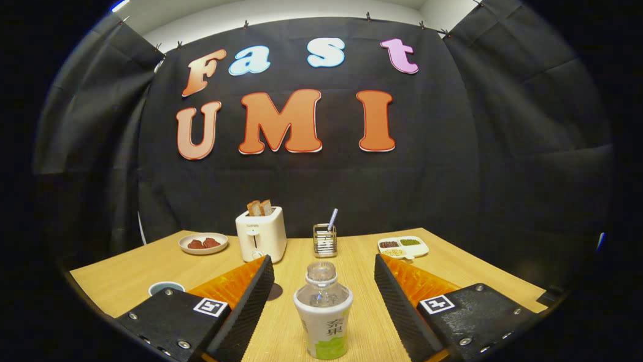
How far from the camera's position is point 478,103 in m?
0.67

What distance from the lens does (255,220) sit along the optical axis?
499mm

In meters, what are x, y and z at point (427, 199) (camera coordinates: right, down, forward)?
(0.442, 0.090, 0.759)

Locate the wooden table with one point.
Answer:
(122, 281)

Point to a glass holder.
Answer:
(325, 239)

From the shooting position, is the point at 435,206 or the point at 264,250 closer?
the point at 264,250

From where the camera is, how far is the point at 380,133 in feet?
2.47

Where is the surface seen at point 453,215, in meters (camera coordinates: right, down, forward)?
(0.582, 0.180, 0.740)

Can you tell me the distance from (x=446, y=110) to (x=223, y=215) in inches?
44.78

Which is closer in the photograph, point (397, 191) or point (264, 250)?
point (264, 250)

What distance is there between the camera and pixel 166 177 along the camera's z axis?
0.82 m

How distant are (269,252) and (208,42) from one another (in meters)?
1.43

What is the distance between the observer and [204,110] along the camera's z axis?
0.79 m

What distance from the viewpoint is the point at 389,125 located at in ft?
2.47

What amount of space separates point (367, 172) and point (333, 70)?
20.86 inches

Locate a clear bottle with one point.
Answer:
(323, 310)

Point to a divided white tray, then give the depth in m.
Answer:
(403, 246), 0.526 m

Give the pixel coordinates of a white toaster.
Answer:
[260, 232]

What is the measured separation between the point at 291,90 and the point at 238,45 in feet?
1.83

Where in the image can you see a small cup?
(157,288)

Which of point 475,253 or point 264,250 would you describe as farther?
point 475,253

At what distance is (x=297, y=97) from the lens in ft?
2.49

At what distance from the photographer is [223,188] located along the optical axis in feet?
2.62
